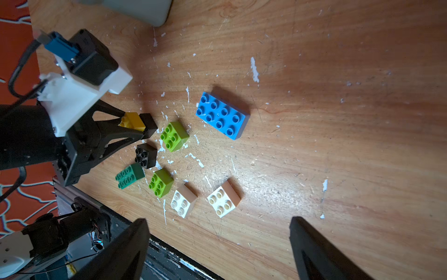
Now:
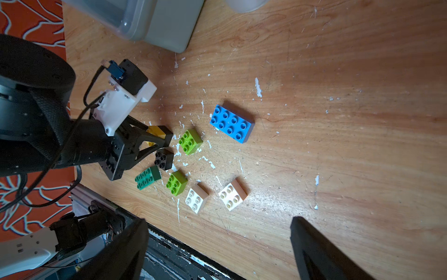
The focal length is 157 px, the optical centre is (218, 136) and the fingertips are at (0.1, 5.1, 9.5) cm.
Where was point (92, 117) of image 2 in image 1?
[41, 105]
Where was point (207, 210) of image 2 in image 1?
[196, 213]
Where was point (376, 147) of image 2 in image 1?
[405, 147]
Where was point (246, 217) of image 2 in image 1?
[239, 223]
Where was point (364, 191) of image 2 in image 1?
[384, 200]
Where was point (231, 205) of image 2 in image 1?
[222, 211]
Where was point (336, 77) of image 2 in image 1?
[357, 54]
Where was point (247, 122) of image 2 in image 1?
[240, 114]
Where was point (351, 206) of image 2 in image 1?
[366, 218]
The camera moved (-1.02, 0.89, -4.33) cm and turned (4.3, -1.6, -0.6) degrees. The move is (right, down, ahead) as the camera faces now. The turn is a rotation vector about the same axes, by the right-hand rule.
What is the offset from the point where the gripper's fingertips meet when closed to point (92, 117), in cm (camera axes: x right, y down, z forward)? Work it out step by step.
Same point in image 1: (41, 105)
Lens distortion: small
Corrected for the turn = (41, 105) rotated by (-4.3, 1.6, 0.6) degrees = (53, 116)
Disparity in x = 53 - 92 = -39 px
Pixels from centre = 53 - 218 = -165 px
Depth = (focal length * move right - pixels from centre * move ahead) / disparity = (157 * (-1.02) - (-165) * (-4.33)) / (-39) = (-160.14 - 714.45) / (-39) = -874.59 / (-39) = 22.4 cm
Right of the camera = (x - centre x) * depth / focal length = (92 - 218) * 22.4 / 157 = -18.0 cm
Down from the camera = (y - centre y) * depth / focal length = (117 - 136) * 22.4 / 157 = -2.7 cm
Offset = (right, down, depth) - fingertips = (-18.0, -2.7, 22.4) - (0.1, 5.1, 9.5) = (-18.1, -7.8, 12.9) cm
Between the fingers? no
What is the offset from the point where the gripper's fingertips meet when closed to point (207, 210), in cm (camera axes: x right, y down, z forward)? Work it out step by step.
Same point in image 1: (196, 213)
Lens distortion: small
Corrected for the turn = (196, 213) rotated by (-4.3, 1.6, 0.6) degrees = (199, 228)
Disparity in y = 228 - 210 = 18 px
Pixels from centre = 228 - 136 = 92 px
Depth = (focal length * move down - pixels from centre * move ahead) / disparity = (157 * 0.89 - 92 * (-4.33)) / 18 = (139.73 - (-398.36)) / 18 = 538.09 / 18 = 29.9 cm
Right of the camera ~ -2.2 cm
Down from the camera ~ 13.1 cm
Offset = (right, down, depth) - fingertips = (-2.2, 13.1, 29.9) - (0.1, 5.1, 9.5) = (-2.3, 8.0, 20.4) cm
Between the fingers? no
